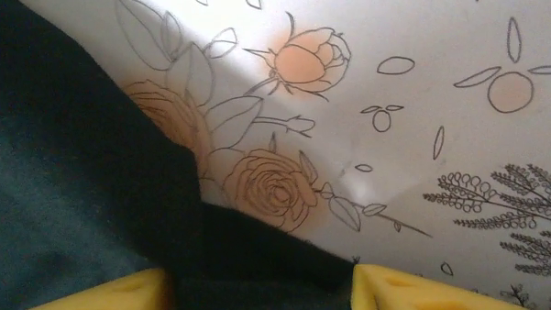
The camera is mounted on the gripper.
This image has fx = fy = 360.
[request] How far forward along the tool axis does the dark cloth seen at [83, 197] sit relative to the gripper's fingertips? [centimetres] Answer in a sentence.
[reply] To be level with the dark cloth seen at [83, 197], the gripper must still advance 1.0 cm.
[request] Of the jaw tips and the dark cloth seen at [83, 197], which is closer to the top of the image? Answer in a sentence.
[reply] The dark cloth seen at [83, 197] is closer to the top edge than the jaw tips.
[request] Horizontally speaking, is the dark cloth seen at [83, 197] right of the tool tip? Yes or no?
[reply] No.
